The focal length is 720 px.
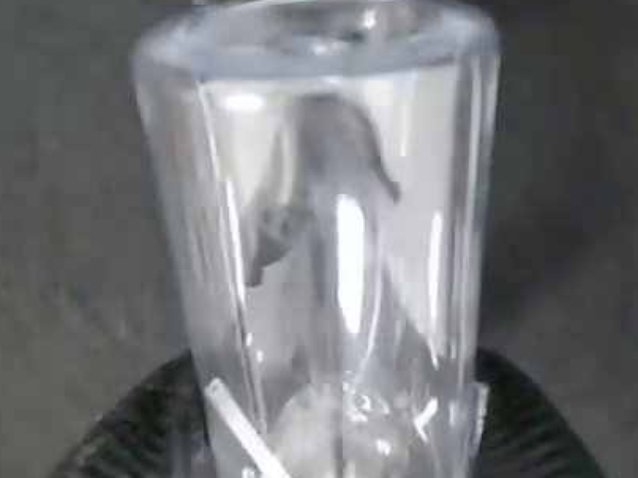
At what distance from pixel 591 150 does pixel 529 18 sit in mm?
23

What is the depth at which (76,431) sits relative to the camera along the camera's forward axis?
0.486 ft

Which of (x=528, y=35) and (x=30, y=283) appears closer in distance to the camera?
(x=528, y=35)

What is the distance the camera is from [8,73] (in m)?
0.115

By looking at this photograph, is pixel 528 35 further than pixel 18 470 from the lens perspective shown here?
No

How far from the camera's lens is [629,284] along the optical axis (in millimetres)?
123

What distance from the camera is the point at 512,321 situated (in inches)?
5.03

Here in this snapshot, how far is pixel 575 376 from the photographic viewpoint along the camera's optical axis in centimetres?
13.3

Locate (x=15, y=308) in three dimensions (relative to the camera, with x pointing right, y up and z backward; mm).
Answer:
(-57, -13, -135)

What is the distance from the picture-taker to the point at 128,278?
0.129 metres

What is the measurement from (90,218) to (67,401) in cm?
4.3

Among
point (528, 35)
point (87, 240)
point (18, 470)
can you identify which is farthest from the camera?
point (18, 470)

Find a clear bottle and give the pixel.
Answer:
(319, 220)

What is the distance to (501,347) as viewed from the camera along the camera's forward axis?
13.1 cm

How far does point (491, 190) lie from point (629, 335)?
0.130 ft

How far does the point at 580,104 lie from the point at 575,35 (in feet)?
0.034

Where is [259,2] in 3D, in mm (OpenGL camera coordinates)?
(-8, 34, -104)

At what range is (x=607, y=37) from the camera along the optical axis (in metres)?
0.103
